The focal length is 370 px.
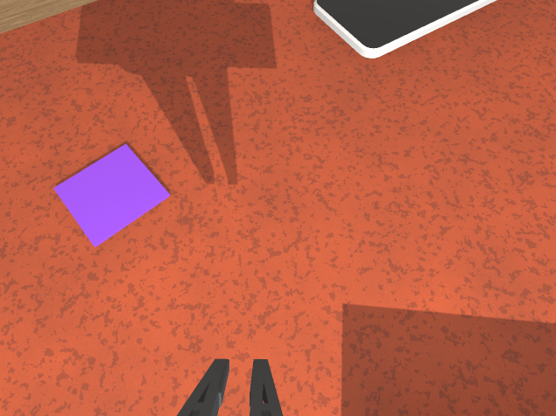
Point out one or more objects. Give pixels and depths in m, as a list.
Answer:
- tile (110,194): 0.206 m

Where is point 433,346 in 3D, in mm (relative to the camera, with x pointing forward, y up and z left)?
(168, -63, -71)

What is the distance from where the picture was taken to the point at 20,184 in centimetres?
21.4

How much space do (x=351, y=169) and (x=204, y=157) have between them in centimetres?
8.8

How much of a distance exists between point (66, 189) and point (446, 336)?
0.214 metres

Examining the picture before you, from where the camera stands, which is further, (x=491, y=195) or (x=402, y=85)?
(x=402, y=85)

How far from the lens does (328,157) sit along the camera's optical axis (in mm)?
220

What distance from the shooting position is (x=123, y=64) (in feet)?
0.855

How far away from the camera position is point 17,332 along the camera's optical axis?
6.85 inches

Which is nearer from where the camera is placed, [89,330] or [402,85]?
[89,330]

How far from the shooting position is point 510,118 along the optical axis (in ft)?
0.761

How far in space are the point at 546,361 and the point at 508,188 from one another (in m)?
0.091

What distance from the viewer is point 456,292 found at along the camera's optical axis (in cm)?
18.0

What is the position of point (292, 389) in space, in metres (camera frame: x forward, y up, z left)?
(0.161, -0.079, -0.007)

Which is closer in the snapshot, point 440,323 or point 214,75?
point 440,323

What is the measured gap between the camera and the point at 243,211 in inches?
8.00

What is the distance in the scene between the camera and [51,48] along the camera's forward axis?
270mm

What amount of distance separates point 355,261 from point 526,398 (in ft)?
0.299
